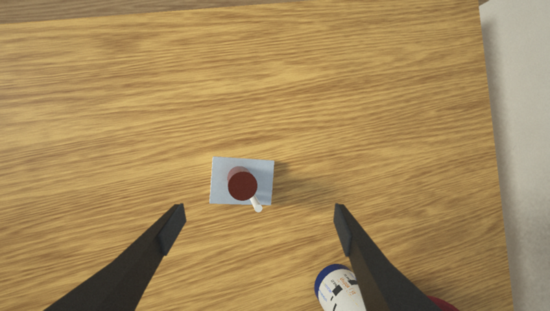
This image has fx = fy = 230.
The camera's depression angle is 78°.
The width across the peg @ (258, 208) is 0.7 cm.
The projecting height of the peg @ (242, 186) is 6.0 cm.
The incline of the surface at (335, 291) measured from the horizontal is 90°.
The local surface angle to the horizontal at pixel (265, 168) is 0°.
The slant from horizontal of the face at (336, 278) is 90°.
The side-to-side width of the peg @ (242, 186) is 2.7 cm.
